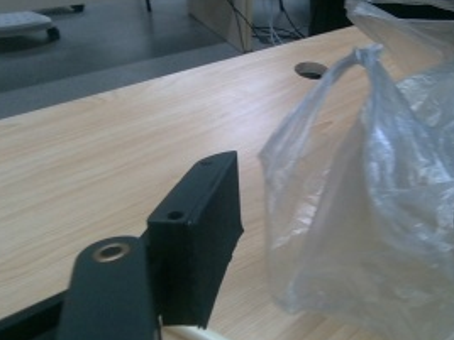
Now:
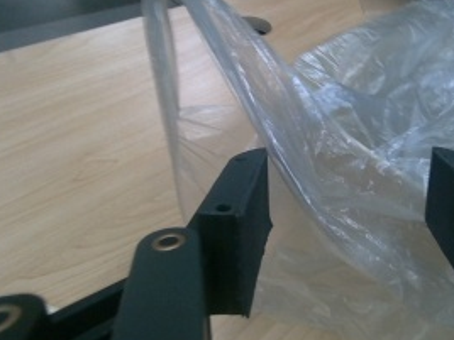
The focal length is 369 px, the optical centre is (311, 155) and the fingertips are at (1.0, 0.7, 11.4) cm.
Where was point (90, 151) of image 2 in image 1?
[178, 173]
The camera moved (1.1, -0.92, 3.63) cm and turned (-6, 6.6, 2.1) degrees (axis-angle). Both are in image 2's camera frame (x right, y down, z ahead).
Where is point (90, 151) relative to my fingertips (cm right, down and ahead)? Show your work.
Match in image 1: (178, 173)
Lens distortion: small
With the camera's turn undone = (178, 173) rotated by (6, -6.6, -2.1) degrees = (128, 140)
Disparity in x = 128 - 90 = 38 px
Pixels from centre = 128 - 311 = -183 px
Depth = (focal length * move right - pixels from centre * move ahead) / disparity = (369 * 1.1 - (-183) * 3.63) / 38 = (405.9 - (-664.29)) / 38 = 1070.19 / 38 = 28.2 cm
Right of the camera = (x - centre x) * depth / focal length = (90 - 311) * 28.2 / 369 = -16.9 cm
Down from the camera = (y - centre y) * depth / focal length = (151 - 155) * 28.2 / 369 = -0.3 cm
From the fingertips = (right, down, depth) - fingertips = (-16.9, -0.3, 28.2) - (1.0, 0.7, 11.4) = (-17.9, -1.0, 16.8) cm
Would closing now pinch that exact spot? no
